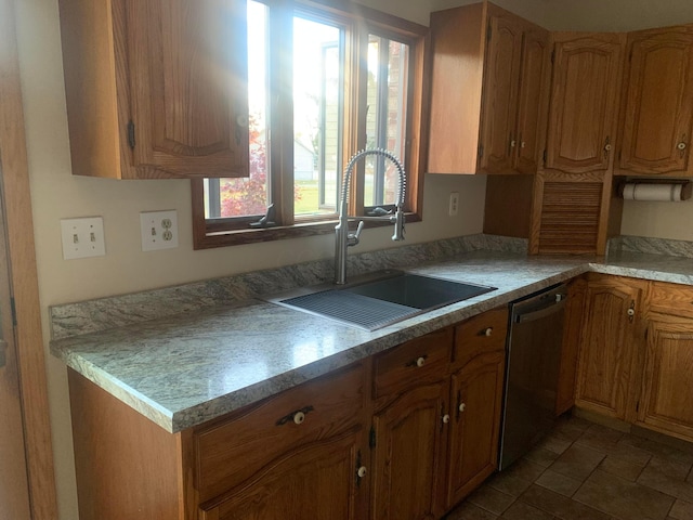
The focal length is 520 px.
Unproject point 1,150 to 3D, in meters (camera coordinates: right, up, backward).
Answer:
(-0.85, 0.27, -1.28)

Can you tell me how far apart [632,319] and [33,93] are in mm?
2636

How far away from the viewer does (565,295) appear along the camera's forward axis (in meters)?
2.51

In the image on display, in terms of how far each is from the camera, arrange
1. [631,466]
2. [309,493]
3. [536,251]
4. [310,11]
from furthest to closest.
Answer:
1. [536,251]
2. [631,466]
3. [310,11]
4. [309,493]

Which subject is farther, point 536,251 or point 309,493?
point 536,251

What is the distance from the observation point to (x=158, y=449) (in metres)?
1.15

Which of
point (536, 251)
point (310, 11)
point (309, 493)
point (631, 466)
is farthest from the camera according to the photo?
point (536, 251)

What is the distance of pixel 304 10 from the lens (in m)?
1.98

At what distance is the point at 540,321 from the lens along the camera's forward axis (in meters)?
2.33

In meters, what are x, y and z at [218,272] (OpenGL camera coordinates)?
(-0.45, -0.04, -1.81)

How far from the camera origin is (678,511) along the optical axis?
2123 millimetres

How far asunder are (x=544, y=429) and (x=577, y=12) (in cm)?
242

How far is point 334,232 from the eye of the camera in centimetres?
219

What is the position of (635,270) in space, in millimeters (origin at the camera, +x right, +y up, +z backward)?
(1392, -50, -2518)

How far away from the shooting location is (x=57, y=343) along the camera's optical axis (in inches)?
55.0

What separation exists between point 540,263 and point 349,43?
4.66ft

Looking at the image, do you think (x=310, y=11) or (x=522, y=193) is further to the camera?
(x=522, y=193)

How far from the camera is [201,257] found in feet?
5.76

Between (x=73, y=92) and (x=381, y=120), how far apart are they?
1466mm

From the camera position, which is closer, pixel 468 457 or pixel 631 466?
pixel 468 457

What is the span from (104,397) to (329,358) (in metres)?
0.58

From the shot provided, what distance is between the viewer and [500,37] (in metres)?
2.39

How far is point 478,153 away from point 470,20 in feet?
1.95
